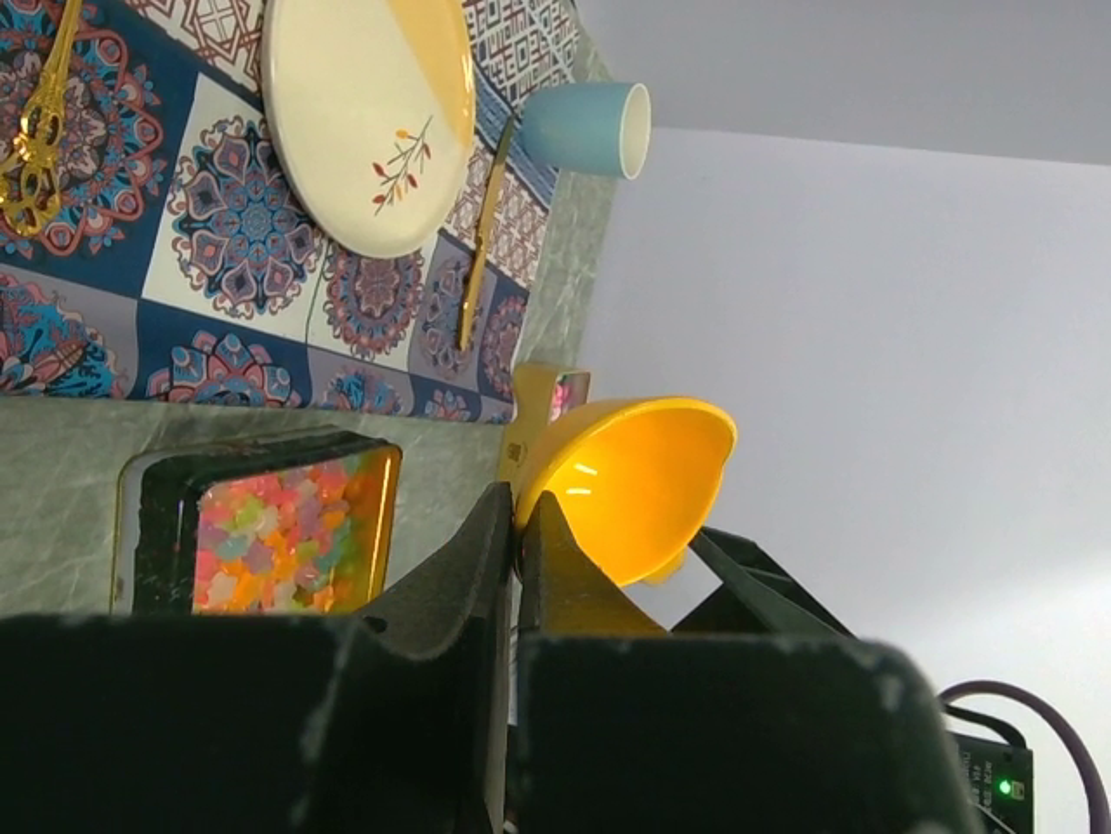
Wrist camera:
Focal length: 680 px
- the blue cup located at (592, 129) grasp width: 0.075 meters
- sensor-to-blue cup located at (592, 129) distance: 0.594 meters
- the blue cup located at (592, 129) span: 0.121 meters
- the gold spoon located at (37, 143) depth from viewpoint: 0.272 meters
